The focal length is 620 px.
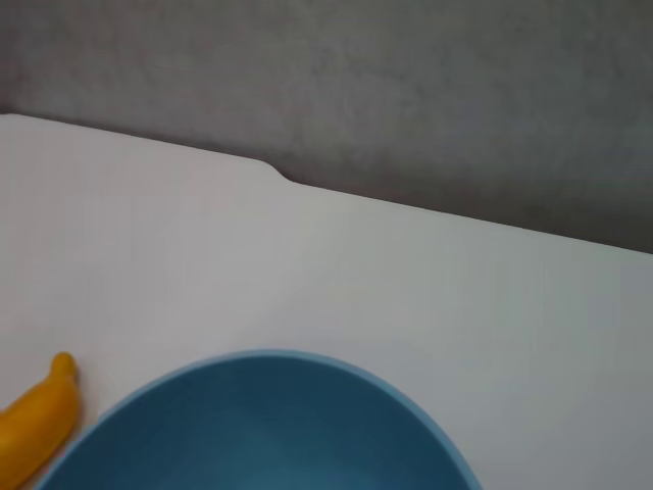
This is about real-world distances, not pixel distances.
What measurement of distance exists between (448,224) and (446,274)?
64mm

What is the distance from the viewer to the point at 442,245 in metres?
0.49

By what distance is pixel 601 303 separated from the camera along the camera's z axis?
1.388 feet

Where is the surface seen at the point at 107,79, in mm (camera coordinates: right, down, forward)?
(-249, -185, 689)

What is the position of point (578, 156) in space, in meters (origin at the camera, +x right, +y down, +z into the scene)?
(0.186, -0.068, 0.475)

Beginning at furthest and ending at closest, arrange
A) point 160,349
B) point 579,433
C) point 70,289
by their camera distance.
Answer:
point 70,289, point 160,349, point 579,433

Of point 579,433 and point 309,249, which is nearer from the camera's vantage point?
point 579,433

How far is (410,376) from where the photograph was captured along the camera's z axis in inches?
15.31

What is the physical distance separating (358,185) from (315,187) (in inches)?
1.73

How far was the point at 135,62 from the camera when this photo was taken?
650 mm

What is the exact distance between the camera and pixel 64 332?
457 mm

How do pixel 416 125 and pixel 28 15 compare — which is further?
pixel 28 15

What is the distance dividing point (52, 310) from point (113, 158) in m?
0.25

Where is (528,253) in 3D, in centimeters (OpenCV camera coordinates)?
(14.8, 0.5, 47.3)

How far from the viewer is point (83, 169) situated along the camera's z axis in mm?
665

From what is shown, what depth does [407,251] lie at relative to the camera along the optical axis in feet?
1.61

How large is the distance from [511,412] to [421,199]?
25.4 cm

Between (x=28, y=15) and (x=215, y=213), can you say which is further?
(x=28, y=15)

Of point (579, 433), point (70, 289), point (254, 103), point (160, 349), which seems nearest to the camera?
point (579, 433)

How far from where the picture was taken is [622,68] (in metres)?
0.42

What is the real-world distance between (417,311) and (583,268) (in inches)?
5.00

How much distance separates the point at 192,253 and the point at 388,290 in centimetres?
17.3

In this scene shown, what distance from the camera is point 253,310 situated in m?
0.45
